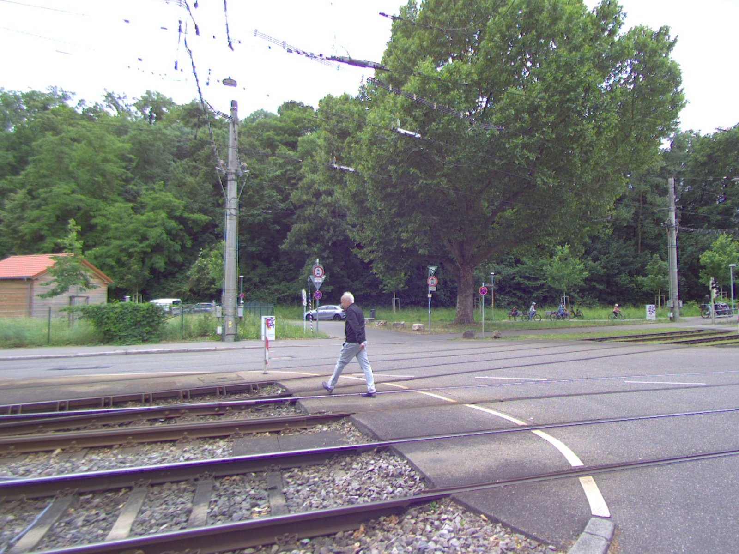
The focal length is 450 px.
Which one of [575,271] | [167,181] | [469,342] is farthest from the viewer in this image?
[167,181]

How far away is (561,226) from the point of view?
98.3 feet

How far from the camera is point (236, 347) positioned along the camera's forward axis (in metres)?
16.3

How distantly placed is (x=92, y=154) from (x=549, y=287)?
54615 mm

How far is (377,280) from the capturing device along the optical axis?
51.3 meters

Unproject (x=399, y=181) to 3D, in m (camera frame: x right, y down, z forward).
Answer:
(1.60, -4.74, 23.58)

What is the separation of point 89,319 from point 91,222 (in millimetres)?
46081

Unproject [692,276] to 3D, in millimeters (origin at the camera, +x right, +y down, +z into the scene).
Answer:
(33061, -50, 44706)

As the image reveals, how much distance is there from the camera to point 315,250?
48656 mm

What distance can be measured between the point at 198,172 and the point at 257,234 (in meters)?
10.4

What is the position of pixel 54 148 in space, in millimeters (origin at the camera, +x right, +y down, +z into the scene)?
(-33403, -13127, 50463)

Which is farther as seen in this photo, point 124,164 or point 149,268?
point 124,164

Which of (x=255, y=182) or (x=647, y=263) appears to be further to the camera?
(x=255, y=182)

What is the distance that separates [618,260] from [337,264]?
31331mm

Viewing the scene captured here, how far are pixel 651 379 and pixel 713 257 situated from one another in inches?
1611

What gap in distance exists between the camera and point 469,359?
11.9 metres

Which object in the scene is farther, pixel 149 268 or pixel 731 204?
pixel 149 268

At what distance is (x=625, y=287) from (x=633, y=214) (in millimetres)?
7919

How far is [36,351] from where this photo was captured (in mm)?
16760

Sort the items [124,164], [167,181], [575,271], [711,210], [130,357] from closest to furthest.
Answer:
1. [130,357]
2. [575,271]
3. [711,210]
4. [167,181]
5. [124,164]

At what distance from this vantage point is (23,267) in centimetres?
3143

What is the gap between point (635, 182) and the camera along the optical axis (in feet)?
150

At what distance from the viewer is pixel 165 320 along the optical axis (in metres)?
21.8
